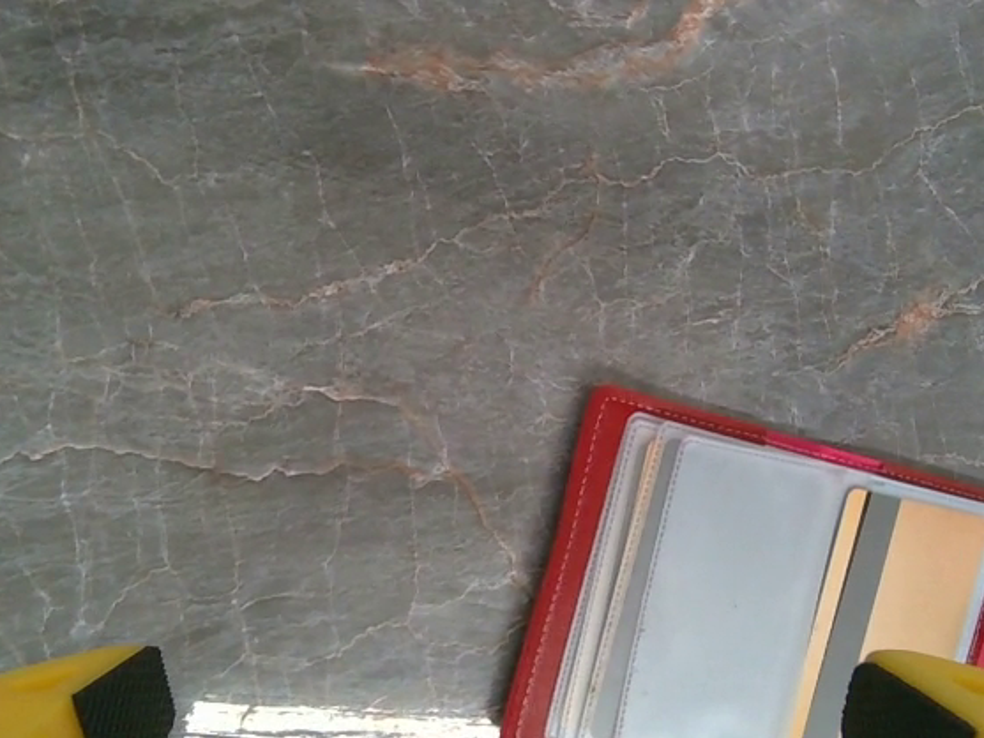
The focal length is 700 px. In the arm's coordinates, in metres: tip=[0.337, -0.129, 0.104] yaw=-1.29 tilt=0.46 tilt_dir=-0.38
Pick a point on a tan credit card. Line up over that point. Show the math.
Tan credit card: at (923, 592)
Spot straight below the gripper: (407, 527)
Error right in the image: about 0.159 m
Error up in the image: about -0.030 m
Image right, in the arm's axes = (cos(yaw), sin(yaw)) = (cos(-1.29), sin(-1.29)) = (0.277, -0.961)
Image up, in the arm's axes = (-sin(yaw), cos(yaw)) = (0.961, 0.277)
Move = error right * image right + error up * image up = 0.159 * (0.277, -0.961) + (-0.030) * (0.961, 0.277) = (0.015, -0.161) m
New position = tip + move = (0.337, -0.129) + (0.015, -0.161) = (0.352, -0.290) m
Length of the move = sqrt(0.015^2 + (-0.161)^2) = 0.162 m
Lined up to begin with (within 0.02 m)? 0.162 >= 0.02, so no
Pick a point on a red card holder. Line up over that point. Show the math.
Red card holder: at (737, 608)
Spot straight below the gripper: (407, 527)
Error right in the image: about 0.094 m
Error up in the image: about -0.029 m
Image right, in the arm's axes = (cos(yaw), sin(yaw)) = (cos(-1.29), sin(-1.29)) = (0.277, -0.961)
Image up, in the arm's axes = (-sin(yaw), cos(yaw)) = (0.961, 0.277)
Move = error right * image right + error up * image up = 0.094 * (0.277, -0.961) + (-0.029) * (0.961, 0.277) = (-0.002, -0.098) m
New position = tip + move = (0.337, -0.129) + (-0.002, -0.098) = (0.335, -0.227) m
Length of the move = sqrt((-0.002)^2 + (-0.098)^2) = 0.098 m
Lined up to begin with (within 0.02 m)? 0.098 >= 0.02, so no
